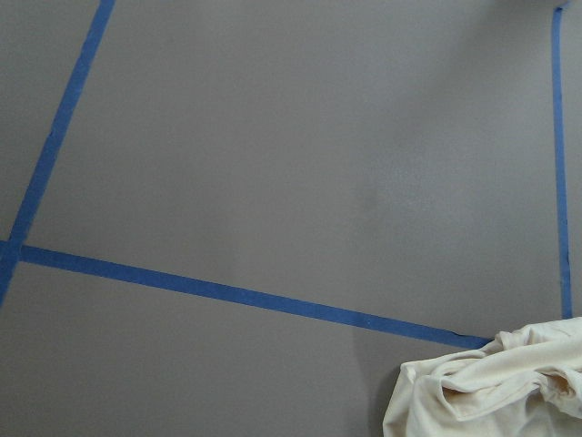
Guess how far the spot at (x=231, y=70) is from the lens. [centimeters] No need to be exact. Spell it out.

Thirty-two centimetres.

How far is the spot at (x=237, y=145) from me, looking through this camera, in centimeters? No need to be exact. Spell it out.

Thirty centimetres.

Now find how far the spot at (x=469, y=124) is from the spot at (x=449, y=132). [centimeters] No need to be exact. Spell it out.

Two centimetres.

